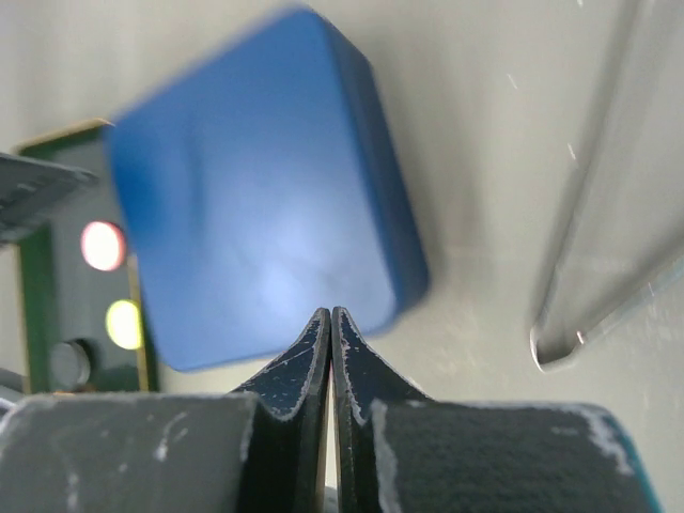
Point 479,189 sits 25.3 centimetres from the camera.
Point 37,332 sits 44.6 centimetres from the camera.
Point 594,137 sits 22.5 centimetres from the camera.
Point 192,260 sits 26.3 centimetres from the camera.
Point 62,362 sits 42.2 centimetres from the camera.
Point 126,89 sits 38.2 centimetres from the camera.
